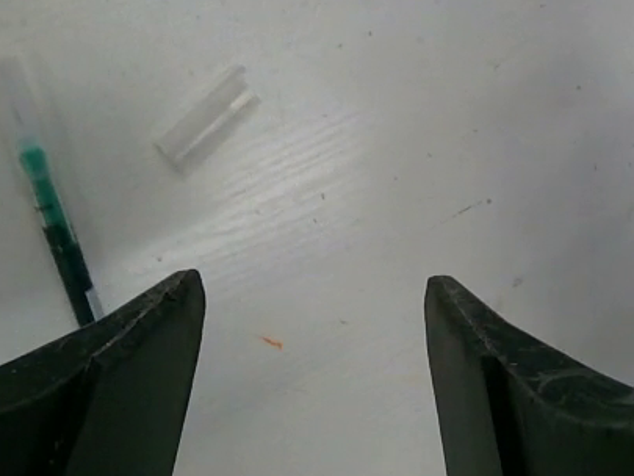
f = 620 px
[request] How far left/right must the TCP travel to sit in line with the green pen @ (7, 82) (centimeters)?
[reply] left: 10.5 cm
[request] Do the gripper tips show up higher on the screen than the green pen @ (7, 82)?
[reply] no
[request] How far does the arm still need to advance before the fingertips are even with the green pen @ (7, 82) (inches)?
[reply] 3.2 in
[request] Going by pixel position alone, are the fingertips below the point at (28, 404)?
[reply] no
